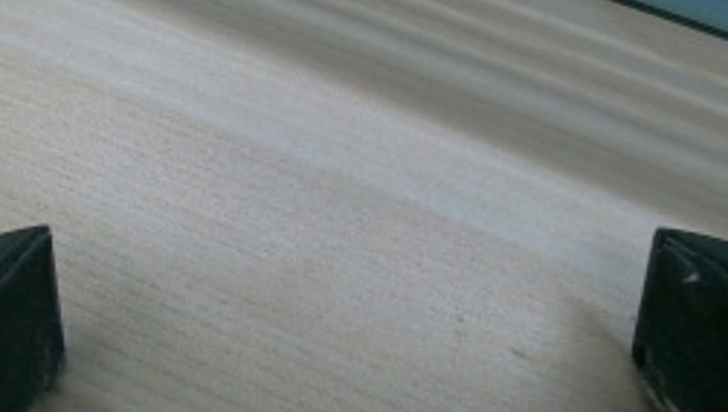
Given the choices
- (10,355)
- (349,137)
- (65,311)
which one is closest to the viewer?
(10,355)

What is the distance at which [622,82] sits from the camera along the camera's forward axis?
13.0cm

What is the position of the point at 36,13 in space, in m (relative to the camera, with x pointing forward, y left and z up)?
(0.125, 0.068, 0.040)

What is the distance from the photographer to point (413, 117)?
4.78 inches

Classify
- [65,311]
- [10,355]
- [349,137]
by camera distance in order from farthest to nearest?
[349,137]
[65,311]
[10,355]

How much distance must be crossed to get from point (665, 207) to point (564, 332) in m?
0.03

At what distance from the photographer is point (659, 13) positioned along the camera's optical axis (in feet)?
0.46

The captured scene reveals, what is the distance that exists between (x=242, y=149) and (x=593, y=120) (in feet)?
0.22

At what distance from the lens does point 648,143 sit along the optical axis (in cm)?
12.4

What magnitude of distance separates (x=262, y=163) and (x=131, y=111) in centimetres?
2.8

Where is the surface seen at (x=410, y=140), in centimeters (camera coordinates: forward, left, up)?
(11.9, -0.8, 1.2)

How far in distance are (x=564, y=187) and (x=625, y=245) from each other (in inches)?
0.55

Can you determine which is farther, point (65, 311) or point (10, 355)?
point (65, 311)

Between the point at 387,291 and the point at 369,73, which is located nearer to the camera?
the point at 387,291

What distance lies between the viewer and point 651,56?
0.440 ft

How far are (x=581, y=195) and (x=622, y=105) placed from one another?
2.3 centimetres

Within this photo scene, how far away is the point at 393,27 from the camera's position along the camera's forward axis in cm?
13.2

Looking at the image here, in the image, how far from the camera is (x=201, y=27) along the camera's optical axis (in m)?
0.13

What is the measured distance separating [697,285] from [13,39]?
126 mm

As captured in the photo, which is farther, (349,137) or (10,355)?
(349,137)

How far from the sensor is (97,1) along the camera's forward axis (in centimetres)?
12.7

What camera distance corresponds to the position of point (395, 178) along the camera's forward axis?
0.12 meters

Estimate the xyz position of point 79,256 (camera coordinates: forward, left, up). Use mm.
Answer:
(101, 48, -9)
